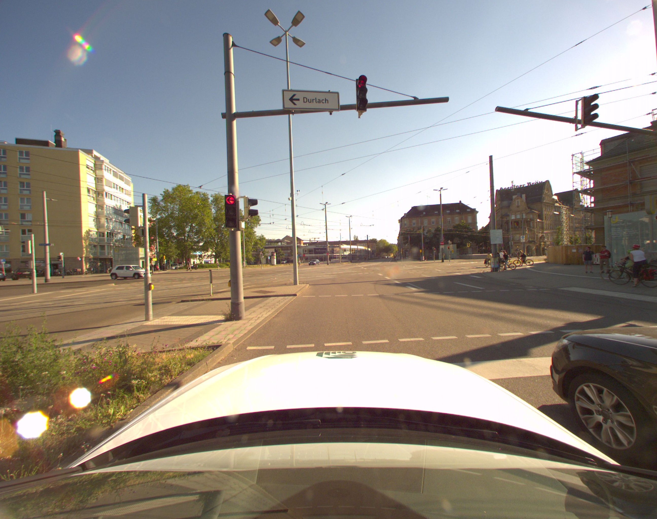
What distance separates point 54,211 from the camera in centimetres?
4404

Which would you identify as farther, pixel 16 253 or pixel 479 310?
pixel 16 253

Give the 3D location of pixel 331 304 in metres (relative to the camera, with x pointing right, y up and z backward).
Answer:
(-0.04, -1.56, -8.33)

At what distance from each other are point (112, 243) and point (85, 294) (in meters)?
51.2

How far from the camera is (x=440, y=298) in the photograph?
9375 millimetres

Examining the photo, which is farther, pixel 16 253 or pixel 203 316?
pixel 16 253

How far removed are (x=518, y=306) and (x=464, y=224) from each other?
77358 millimetres

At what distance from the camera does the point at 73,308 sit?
9217 mm

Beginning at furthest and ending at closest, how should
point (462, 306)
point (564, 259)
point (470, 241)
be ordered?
point (470, 241) → point (564, 259) → point (462, 306)

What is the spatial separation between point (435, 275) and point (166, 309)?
17624mm

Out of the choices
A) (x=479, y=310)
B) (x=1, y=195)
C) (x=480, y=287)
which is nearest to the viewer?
(x=479, y=310)

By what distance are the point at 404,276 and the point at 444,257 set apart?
54690mm

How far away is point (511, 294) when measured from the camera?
1001cm

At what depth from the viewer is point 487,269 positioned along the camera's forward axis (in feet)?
84.7

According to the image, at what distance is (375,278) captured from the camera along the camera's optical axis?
720 inches

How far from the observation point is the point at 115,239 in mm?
53697

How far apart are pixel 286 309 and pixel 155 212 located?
6383 cm

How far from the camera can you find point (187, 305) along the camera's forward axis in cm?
901

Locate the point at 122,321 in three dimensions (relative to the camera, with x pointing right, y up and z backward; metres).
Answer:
(-5.97, -1.79, -6.97)

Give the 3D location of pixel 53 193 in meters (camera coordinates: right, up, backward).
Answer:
(-50.06, 11.33, -44.08)

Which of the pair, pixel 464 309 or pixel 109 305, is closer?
pixel 464 309

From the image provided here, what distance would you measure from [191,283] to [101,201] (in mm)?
50184

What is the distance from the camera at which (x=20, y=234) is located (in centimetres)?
4272
